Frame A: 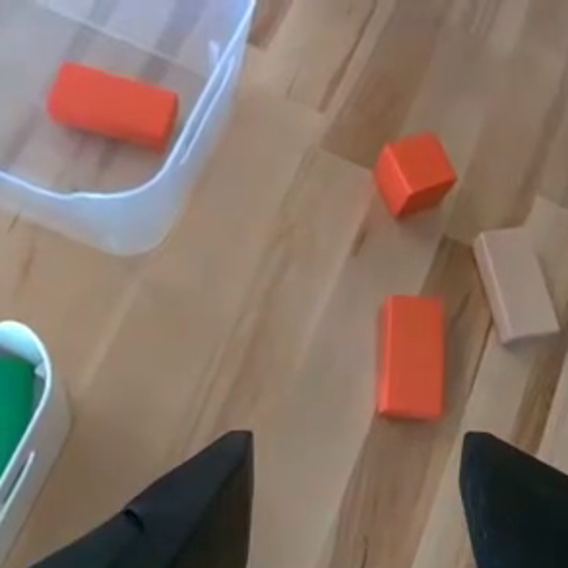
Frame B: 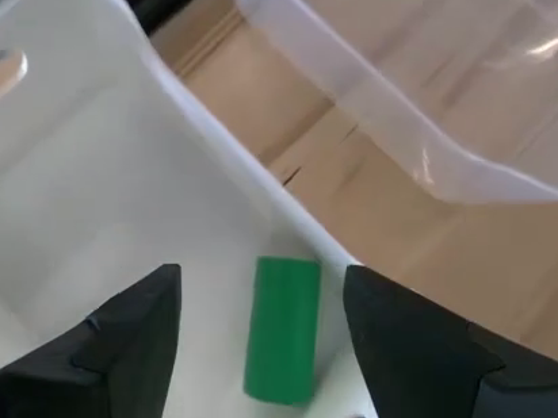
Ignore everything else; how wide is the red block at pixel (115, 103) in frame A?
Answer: About 0.032 meters.
